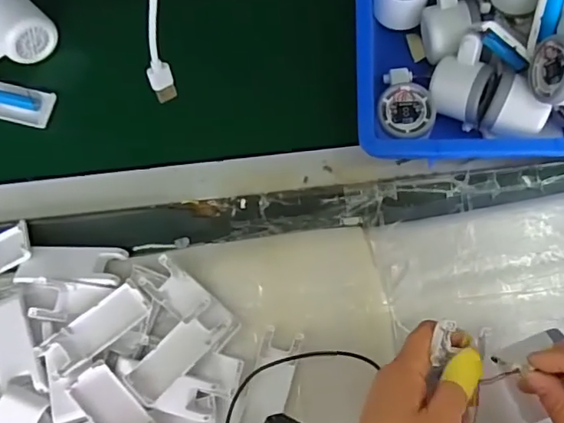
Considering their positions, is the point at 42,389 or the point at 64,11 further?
the point at 64,11

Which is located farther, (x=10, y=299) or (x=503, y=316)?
(x=10, y=299)

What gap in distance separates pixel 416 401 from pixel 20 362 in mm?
387

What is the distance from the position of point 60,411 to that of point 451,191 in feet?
1.41

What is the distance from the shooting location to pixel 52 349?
519 mm

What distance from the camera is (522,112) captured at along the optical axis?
1.499ft

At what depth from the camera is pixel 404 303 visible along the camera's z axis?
511 millimetres

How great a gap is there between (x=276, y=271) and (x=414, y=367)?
215 millimetres

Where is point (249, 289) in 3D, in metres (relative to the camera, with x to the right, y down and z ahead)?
(-0.029, 0.078, 0.524)

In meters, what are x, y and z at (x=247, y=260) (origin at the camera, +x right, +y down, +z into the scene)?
(-0.030, 0.050, 0.525)

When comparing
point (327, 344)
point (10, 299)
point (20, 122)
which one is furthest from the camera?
point (20, 122)

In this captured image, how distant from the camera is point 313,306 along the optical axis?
504 millimetres

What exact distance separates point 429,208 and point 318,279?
137mm

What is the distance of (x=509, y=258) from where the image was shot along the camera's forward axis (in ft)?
1.64

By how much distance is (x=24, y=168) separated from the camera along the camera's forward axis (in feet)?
2.00

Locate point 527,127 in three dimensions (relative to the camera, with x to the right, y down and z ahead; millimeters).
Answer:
(233, -80, 463)

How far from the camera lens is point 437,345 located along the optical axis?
0.33 meters

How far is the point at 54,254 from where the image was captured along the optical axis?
1.848ft

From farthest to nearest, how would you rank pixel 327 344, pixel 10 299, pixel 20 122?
pixel 20 122
pixel 10 299
pixel 327 344

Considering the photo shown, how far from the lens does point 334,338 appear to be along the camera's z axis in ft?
1.62

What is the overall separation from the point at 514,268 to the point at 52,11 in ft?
1.87

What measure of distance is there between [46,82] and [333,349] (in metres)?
0.43
